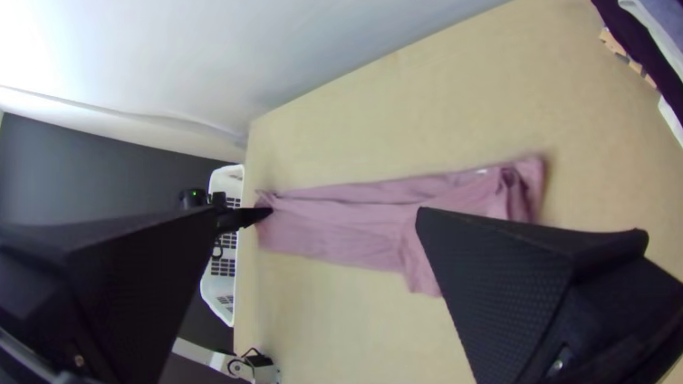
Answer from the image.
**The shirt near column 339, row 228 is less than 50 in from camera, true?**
Yes

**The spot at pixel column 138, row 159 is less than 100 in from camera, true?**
Yes

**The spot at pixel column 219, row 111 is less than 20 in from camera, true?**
No

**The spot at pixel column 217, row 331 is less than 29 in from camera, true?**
No

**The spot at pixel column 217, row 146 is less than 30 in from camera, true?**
No

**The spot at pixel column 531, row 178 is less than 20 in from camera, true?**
Yes

